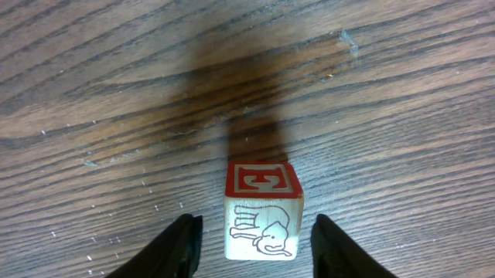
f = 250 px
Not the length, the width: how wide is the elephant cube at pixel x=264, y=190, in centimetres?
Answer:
2.8cm
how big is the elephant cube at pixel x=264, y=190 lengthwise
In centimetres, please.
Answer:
4.0cm
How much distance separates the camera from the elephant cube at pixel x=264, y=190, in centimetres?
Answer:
9.5cm
